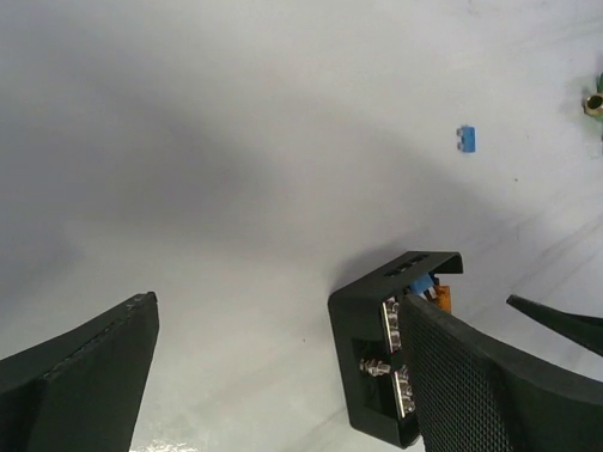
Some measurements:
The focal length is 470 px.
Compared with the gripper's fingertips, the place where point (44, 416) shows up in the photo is lower.
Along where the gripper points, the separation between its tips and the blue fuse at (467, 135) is 19.9 centimeters.
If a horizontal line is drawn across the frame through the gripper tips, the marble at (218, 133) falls above it.
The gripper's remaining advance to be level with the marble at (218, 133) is 8.4 centimeters.
